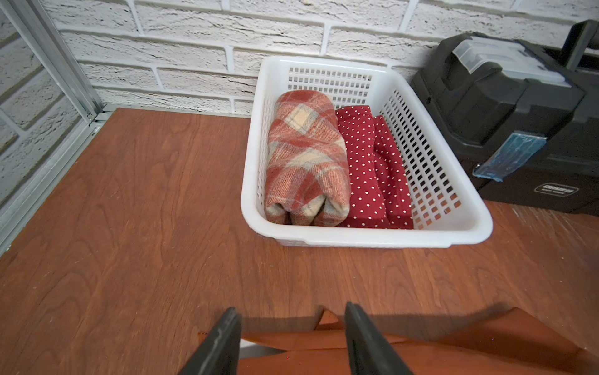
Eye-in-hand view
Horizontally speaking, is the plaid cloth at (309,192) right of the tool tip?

yes

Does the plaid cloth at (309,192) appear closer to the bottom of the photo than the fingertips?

no

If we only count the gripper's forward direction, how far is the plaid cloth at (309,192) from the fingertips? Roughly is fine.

0.15 m

